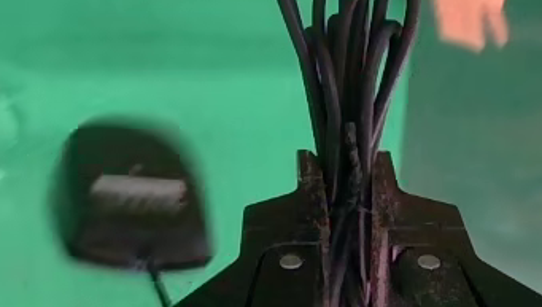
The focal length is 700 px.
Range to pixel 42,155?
I'd estimate 0.381 m.
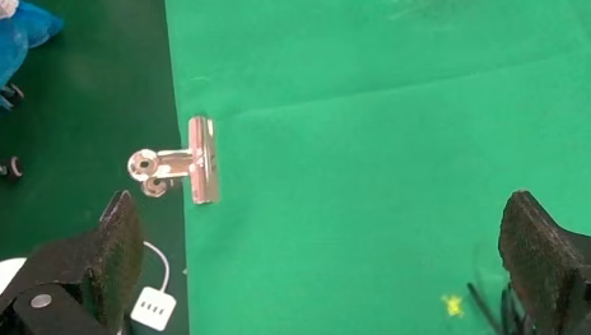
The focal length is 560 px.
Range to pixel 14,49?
I'd estimate 1.196 m.
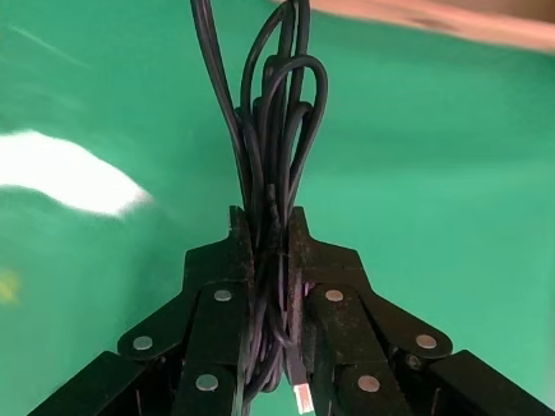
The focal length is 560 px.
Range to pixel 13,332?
I'd estimate 0.269 m.
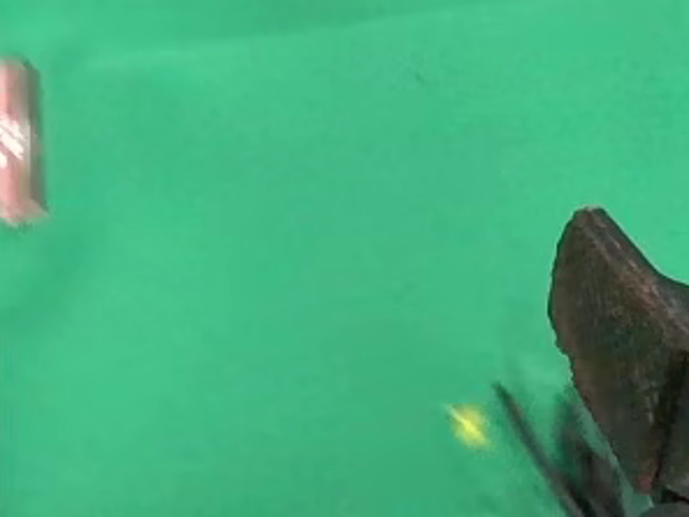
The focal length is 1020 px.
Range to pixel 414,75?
I'd estimate 0.427 m.
